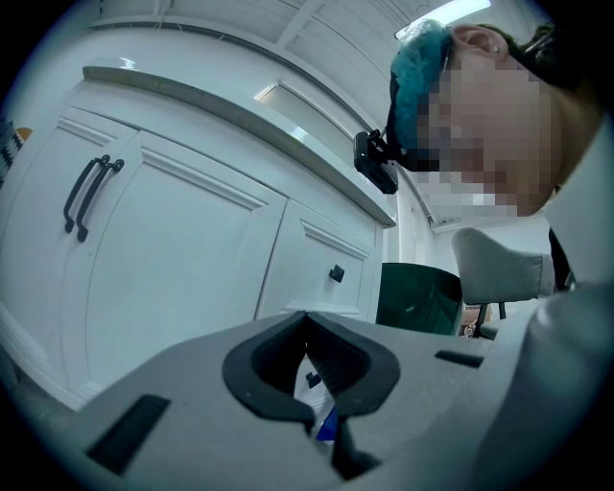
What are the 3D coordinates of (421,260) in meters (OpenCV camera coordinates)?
(2.485, 0.332, 2.582)

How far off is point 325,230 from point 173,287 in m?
0.276

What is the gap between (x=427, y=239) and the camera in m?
3.027

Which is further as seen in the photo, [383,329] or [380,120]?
[380,120]

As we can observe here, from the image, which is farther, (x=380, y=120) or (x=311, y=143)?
(x=380, y=120)

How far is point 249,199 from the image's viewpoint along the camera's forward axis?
220 mm

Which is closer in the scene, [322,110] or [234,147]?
[234,147]

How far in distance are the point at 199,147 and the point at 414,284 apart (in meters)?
0.861

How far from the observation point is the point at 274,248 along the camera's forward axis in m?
0.234

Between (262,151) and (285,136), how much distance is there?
2.09 inches

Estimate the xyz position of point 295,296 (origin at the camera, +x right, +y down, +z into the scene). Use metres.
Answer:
(-0.017, 0.091, 0.245)

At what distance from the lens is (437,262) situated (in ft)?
9.964

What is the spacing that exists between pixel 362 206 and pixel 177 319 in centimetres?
46.8

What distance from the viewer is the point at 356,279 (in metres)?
0.348

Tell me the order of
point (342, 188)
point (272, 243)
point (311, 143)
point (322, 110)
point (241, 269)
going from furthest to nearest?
point (322, 110), point (342, 188), point (311, 143), point (272, 243), point (241, 269)

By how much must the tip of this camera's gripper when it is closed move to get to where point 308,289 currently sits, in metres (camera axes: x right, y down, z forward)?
(-0.001, 0.030, 0.154)

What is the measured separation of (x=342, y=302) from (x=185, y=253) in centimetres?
31.3

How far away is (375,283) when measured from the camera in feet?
1.281

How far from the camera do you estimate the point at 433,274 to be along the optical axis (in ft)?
1.715

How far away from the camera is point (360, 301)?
0.344m

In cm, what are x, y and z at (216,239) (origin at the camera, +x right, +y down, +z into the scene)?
(-12.7, -0.8, 18.9)

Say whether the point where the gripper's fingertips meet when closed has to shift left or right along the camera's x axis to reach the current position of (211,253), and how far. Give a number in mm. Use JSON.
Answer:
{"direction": "left", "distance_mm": 139}

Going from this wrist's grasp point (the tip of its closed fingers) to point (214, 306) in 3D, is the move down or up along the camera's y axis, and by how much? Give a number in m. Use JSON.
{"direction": "down", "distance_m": 0.033}

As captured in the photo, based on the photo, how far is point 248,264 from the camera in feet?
0.686

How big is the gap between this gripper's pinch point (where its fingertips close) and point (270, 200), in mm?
195

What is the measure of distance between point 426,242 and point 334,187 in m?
3.904

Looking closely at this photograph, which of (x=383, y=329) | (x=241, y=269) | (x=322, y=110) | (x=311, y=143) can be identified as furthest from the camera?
(x=322, y=110)
